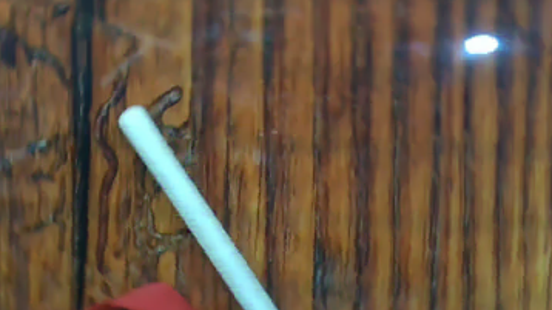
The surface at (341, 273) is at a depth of 38 cm.
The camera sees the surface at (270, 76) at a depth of 36 cm.
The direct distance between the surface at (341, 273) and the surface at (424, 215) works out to 5 cm.
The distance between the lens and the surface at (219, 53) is 35 cm.
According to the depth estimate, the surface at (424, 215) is 38 cm from the camera.
